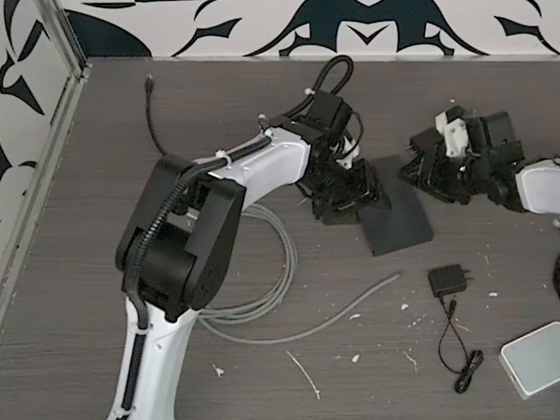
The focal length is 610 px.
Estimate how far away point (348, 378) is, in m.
0.85
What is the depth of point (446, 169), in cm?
92.7
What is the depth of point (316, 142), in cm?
76.0
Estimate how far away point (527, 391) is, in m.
0.82
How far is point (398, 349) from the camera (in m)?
0.87
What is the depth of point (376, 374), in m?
0.86
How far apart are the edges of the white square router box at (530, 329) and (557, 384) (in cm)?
7.6
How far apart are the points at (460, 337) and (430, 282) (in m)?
0.09
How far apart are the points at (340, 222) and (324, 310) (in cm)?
13.3
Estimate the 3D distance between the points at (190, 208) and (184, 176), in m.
0.03
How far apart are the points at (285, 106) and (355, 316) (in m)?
0.33
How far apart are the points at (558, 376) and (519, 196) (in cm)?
26.5
